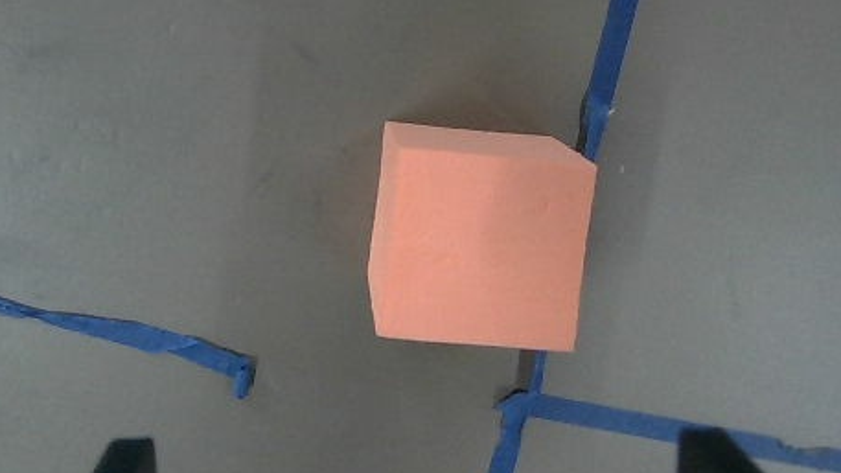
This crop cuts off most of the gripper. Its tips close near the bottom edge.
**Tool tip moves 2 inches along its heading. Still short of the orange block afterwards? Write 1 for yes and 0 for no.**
1

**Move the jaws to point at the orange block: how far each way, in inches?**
Right 1 inch, then up 1 inch

